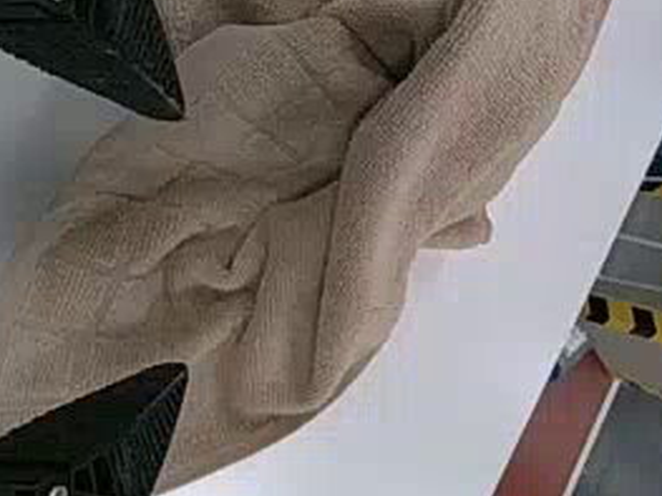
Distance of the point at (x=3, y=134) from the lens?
0.203 metres.
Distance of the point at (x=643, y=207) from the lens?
2.239 metres.
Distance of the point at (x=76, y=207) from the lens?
0.211 metres.
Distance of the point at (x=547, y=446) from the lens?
2.370 metres.
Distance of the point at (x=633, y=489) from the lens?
3.322 metres.
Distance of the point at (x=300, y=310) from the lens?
0.247 metres.
